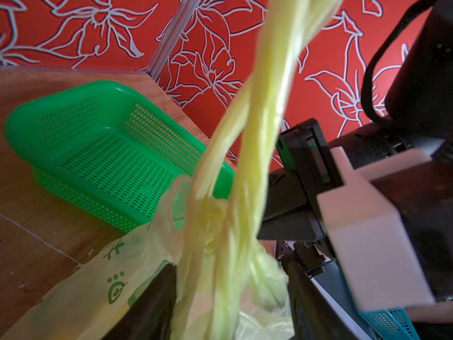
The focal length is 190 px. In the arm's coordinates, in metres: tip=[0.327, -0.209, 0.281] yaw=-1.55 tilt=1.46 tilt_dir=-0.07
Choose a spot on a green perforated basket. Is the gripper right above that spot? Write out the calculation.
Green perforated basket: pixel (106, 150)
Spot straight below the gripper: below the image
Offset right in the image ≈ -0.140 m
Offset up in the image ≈ 0.293 m
Image right, in the arm's axes = (cos(yaw), sin(yaw)) = (cos(-1.55), sin(-1.55)) = (0.021, -1.000)
Image up, in the arm's axes = (-sin(yaw), cos(yaw)) = (1.000, 0.021)
Move = offset right × image right + offset up × image up = -0.140 × (0.021, -1.000) + 0.293 × (1.000, 0.021) = (0.290, 0.146) m
Goal = tip + move = (0.327, -0.209) + (0.290, 0.146) = (0.617, -0.063) m
Distance to move = √(0.290² + 0.146²) = 0.325 m
Lined up (within 0.02 m)? 0.325 ≥ 0.02, so no
